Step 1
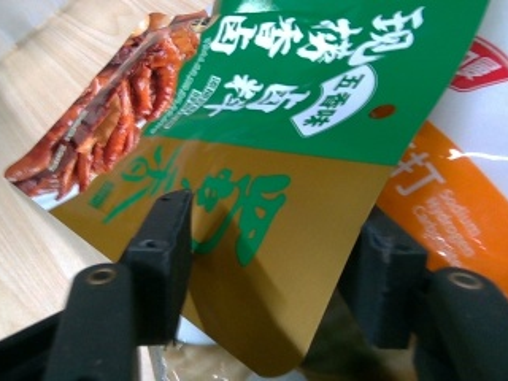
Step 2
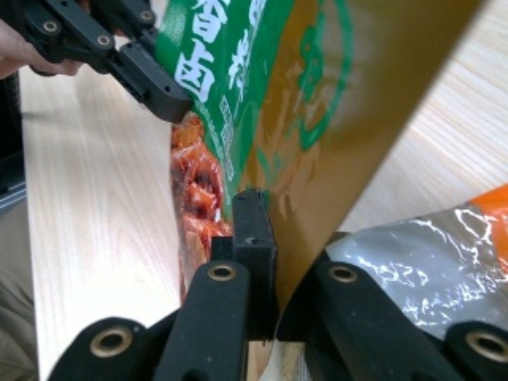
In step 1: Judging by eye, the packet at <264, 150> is 0.124 m from the camera.
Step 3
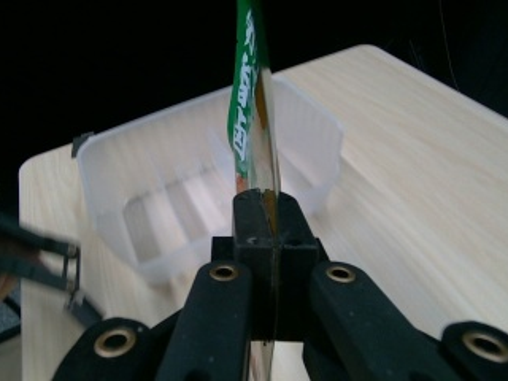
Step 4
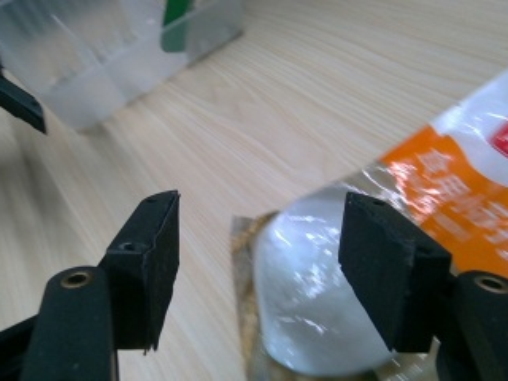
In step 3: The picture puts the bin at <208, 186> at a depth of 0.411 m.
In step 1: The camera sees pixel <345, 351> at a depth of 0.106 m.
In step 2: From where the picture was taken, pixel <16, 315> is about 0.329 m away.
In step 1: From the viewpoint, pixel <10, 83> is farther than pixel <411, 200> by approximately 0.146 m.
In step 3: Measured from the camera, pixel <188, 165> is 0.414 m away.
